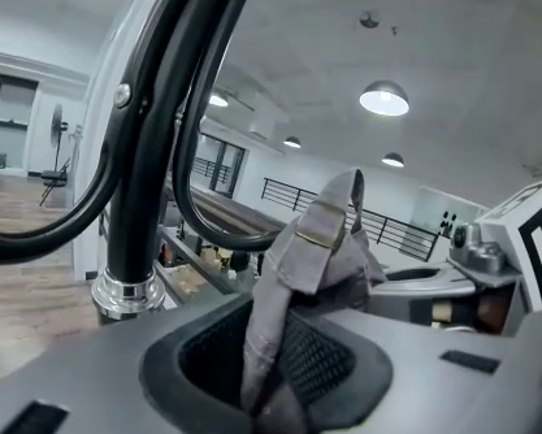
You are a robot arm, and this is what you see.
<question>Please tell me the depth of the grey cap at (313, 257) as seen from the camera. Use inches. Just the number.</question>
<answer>3.5</answer>
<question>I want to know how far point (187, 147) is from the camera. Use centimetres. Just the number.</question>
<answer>10.3</answer>
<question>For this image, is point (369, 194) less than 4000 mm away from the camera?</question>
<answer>No</answer>
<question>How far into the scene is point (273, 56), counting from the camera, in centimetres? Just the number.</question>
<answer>287.5</answer>
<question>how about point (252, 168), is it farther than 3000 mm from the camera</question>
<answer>Yes</answer>
